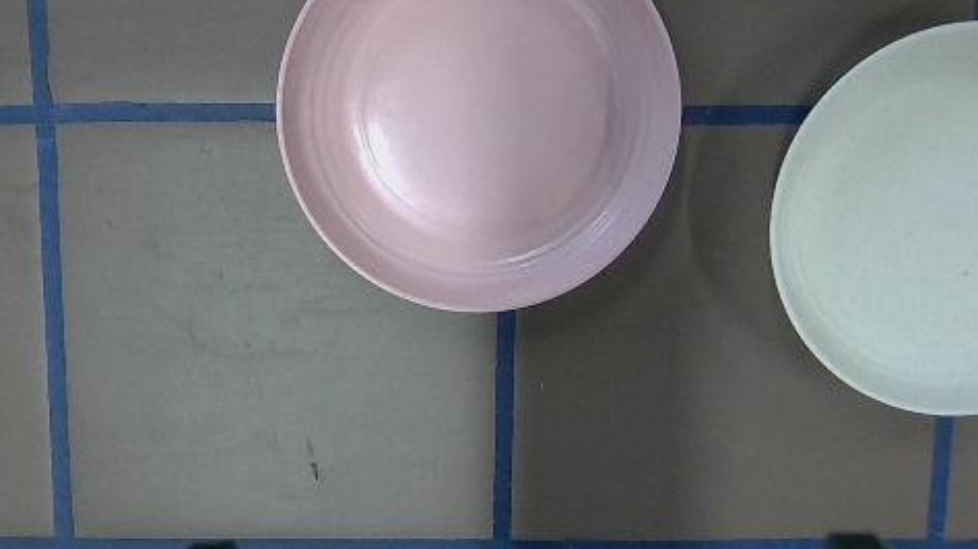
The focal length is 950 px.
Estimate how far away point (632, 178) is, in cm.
50.3
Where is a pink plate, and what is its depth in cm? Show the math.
Position in the image: (479, 89)
Edges: (277, 108), (679, 108)
Span in pixels = 679 − 277 = 402 px
Physical span ≈ 20.6 cm
Distance = focal length × physical span / span in pixels = 950 × 20.6 / 402 = 48.7 cm
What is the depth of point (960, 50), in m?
0.476
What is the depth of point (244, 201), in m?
0.507
